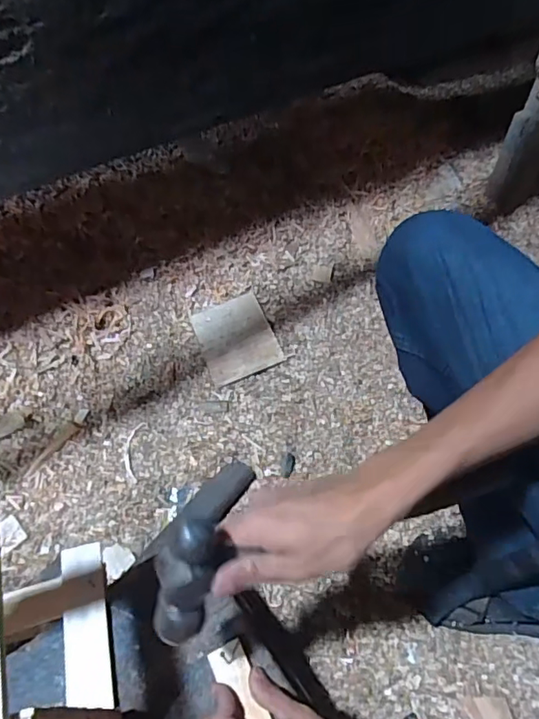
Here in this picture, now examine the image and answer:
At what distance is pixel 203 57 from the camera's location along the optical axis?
396 millimetres

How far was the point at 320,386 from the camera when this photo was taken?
0.733 m

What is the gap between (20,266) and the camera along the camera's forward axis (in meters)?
0.706

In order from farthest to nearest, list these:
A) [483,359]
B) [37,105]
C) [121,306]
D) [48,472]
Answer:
[121,306] → [48,472] → [483,359] → [37,105]

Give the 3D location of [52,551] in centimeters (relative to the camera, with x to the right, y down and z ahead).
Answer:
(-26.4, 23.3, 62.8)

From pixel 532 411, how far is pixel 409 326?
0.164m

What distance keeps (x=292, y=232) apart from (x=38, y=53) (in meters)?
0.535

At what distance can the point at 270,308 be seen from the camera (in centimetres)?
78.3

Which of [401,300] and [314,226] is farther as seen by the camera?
[314,226]

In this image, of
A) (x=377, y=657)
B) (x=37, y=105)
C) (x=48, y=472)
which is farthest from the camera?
(x=48, y=472)

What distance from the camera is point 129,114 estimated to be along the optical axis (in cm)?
39.7

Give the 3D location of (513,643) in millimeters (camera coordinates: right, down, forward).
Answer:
(265, 308, 561)

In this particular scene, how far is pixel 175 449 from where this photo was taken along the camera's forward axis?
69.2 centimetres

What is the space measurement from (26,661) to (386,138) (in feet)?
2.996

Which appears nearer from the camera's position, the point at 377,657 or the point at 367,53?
the point at 367,53

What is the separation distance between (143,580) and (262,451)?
23.6 cm

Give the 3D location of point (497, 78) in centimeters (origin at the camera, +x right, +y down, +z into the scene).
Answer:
(54.2, -66.6, 122.4)

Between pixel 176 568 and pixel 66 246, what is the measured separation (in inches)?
21.44

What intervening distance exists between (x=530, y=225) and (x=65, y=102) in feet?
2.762

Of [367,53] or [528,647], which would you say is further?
[528,647]

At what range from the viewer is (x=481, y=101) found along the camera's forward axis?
115.7 cm

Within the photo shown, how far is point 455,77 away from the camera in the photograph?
3.824ft

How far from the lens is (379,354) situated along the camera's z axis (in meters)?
0.748
